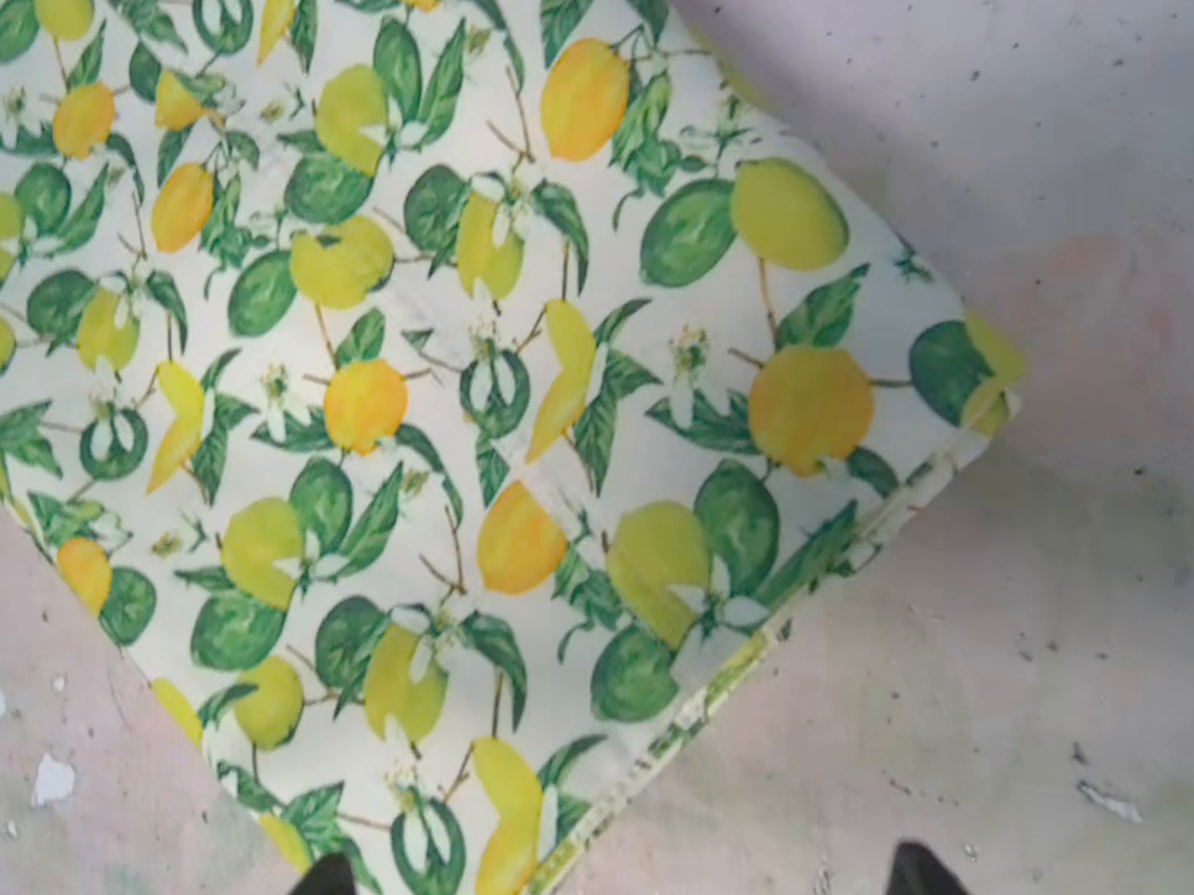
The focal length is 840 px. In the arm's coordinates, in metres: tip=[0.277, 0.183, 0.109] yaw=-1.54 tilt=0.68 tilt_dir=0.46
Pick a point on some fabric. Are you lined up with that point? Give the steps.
Fabric: at (436, 366)
Going straight down, the gripper lands at: (740, 716)
Gap right in the image ≈ -0.065 m
Gap up in the image ≈ 0.073 m
Image right, in the arm's axes = (cos(yaw), sin(yaw)) = (cos(-1.54), sin(-1.54)) = (0.031, -1.000)
Image up, in the arm's axes = (-sin(yaw), cos(yaw)) = (1.000, 0.031)
Move = gap right × image right + gap up × image up = -0.065 × (0.031, -1.000) + 0.073 × (1.000, 0.031) = (0.071, 0.067) m
New position = tip + move = (0.277, 0.183) + (0.071, 0.067) = (0.348, 0.250) m
Distance to move = √(0.071² + 0.067²) = 0.098 m
Lined up (within 0.02 m)? 0.098 ≥ 0.02, so no
